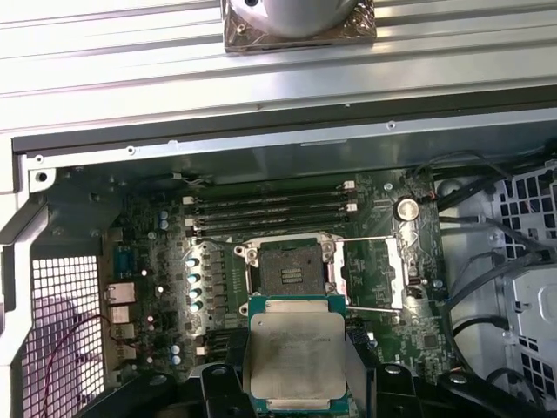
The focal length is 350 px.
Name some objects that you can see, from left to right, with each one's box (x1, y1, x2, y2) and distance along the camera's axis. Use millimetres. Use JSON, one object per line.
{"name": "green computer motherboard", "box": [107, 170, 453, 381], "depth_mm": 325}
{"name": "black cable", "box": [131, 172, 205, 191], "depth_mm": 293}
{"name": "silver coin cell battery", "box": [394, 198, 419, 221], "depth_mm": 321}
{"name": "black cable", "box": [433, 147, 557, 180], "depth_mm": 294}
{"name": "black cable", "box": [437, 176, 504, 212], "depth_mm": 332}
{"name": "black cable", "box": [439, 216, 554, 252], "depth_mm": 281}
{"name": "black cable", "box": [440, 307, 475, 374], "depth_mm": 303}
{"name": "black cable", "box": [444, 253, 542, 312], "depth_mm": 250}
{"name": "black cable", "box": [453, 315, 509, 336], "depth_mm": 321}
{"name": "black cable", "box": [486, 367, 545, 410], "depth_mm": 299}

